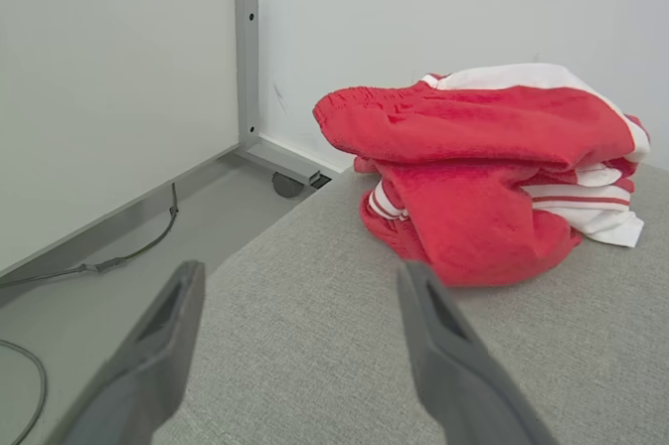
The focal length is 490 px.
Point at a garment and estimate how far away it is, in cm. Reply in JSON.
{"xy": [502, 150], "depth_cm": 27.6}
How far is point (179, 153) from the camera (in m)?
0.846
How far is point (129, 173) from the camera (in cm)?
76.9
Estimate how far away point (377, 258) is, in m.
0.345
